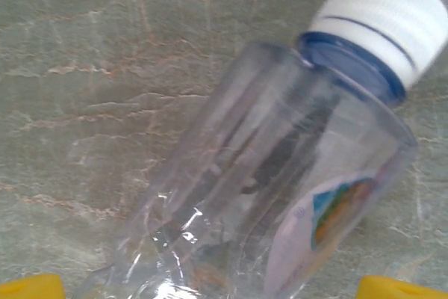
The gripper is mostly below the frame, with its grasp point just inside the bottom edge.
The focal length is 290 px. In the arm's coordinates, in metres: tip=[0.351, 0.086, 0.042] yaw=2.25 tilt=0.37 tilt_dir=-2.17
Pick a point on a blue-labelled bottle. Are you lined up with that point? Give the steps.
Blue-labelled bottle: pixel (296, 145)
Where the gripper would land: (217, 259)
Offset right in the picture ≈ 0.030 m
Offset up in the picture ≈ 0.045 m
Picture right, in the arm's axes = (cos(yaw), sin(yaw)) = (cos(2.25), sin(2.25)) = (-0.628, 0.778)
Picture up, in the arm's axes = (-sin(yaw), cos(yaw)) = (-0.778, -0.628)
Move = offset right × picture right + offset up × picture up = 0.030 × (-0.628, 0.778) + 0.045 × (-0.778, -0.628) = (-0.054, -0.005) m
New position = tip + move = (0.351, 0.086) + (-0.054, -0.005) = (0.297, 0.081) m
Length of the move = √((-0.054)² + (-0.005)²) = 0.054 m
Lined up (within 0.02 m)? 0.054 ≥ 0.02, so no
